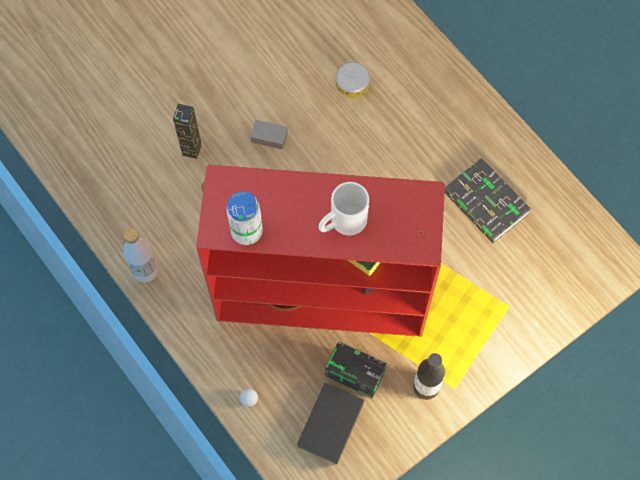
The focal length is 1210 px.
the can near (352, 79) further from lens than the mug near (347, 209)
Reply YES or NO.
Answer:
YES
From where this photo was taken, how far away is pixel (298, 441)?
Answer:
8.7 feet
Estimate how far the jar near (244, 217) lies from the mug near (347, 209) in the physical scene.
Answer:
0.8 feet
What's the z-distance of the jar near (244, 217) from the camera?
Answer:
7.3 feet
How far is the box near (355, 369) from me, looking through this camera?
Answer:
8.8 feet
